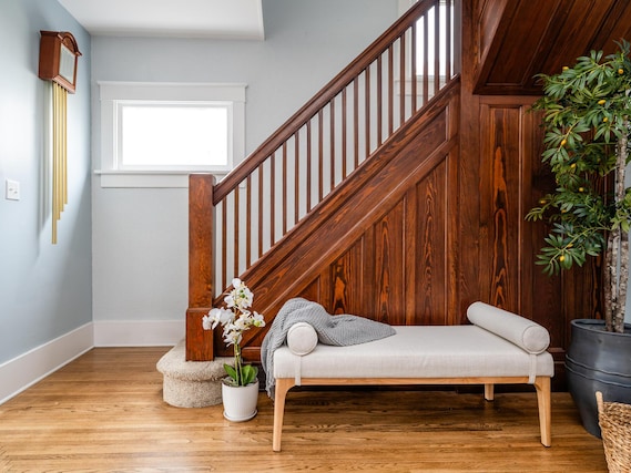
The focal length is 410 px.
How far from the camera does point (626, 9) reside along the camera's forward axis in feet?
6.68

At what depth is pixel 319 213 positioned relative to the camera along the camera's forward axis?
2.53 metres

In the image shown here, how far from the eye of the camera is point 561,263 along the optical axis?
1942 mm

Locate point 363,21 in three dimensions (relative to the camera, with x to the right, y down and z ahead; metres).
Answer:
(0.41, -1.84, 3.49)

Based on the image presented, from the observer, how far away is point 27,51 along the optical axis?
8.86 feet

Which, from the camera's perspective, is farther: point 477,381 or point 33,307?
point 33,307

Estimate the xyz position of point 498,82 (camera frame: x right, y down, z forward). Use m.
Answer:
(1.11, -0.93, 2.44)

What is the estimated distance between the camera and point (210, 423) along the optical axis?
212cm

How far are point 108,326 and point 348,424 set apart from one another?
2.42 metres

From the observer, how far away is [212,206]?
242 centimetres

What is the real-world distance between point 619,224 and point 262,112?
2691 millimetres

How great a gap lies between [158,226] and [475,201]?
8.43ft

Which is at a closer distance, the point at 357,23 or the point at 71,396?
the point at 71,396

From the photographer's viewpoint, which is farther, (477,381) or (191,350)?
(191,350)

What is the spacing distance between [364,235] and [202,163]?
180 centimetres

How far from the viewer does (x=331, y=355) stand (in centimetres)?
190

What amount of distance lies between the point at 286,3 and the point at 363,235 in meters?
2.26

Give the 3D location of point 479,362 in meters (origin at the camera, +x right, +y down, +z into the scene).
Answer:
(0.76, 0.58, 1.87)

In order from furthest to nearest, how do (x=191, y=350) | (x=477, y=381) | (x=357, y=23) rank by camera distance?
(x=357, y=23) > (x=191, y=350) > (x=477, y=381)

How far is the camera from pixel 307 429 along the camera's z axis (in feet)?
6.75

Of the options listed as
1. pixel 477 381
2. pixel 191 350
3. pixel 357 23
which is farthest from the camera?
pixel 357 23

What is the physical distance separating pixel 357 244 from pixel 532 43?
147 cm

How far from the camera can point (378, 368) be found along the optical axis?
1.88 metres
